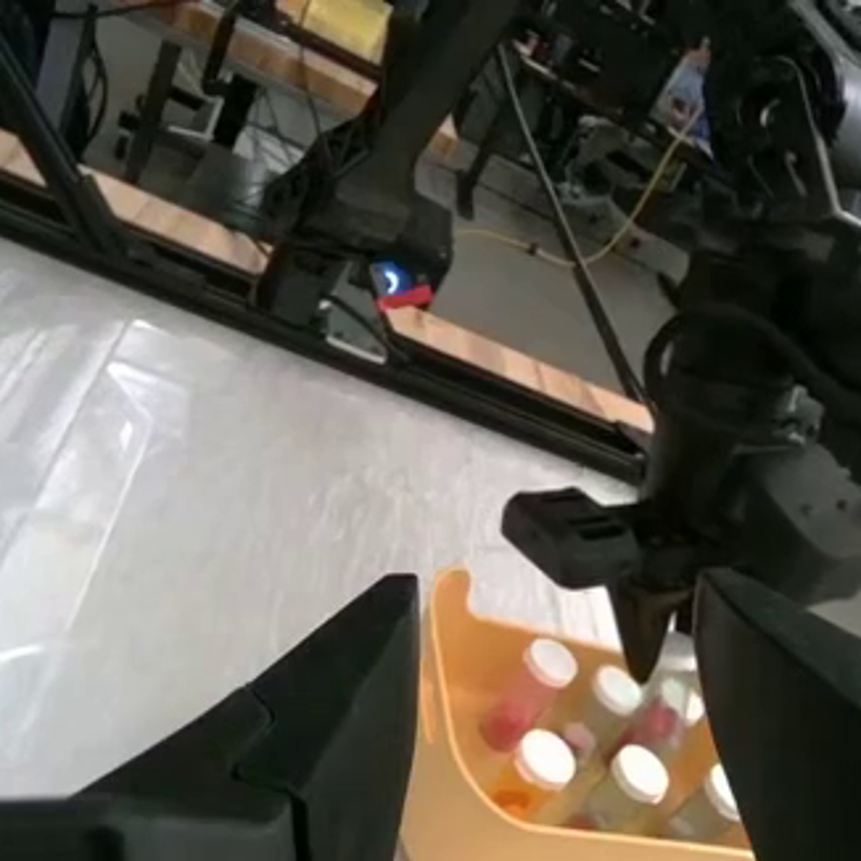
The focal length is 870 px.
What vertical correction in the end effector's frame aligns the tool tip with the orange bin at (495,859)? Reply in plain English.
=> The gripper should go 0.201 m down.
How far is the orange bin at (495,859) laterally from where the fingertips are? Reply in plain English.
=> My estimate is 0.010 m left.
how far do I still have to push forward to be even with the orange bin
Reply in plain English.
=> Looks like 0.164 m.
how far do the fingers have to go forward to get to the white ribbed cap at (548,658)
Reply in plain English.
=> That'd be 0.267 m.
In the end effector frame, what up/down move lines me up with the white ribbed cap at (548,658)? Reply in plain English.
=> Just 0.176 m down.
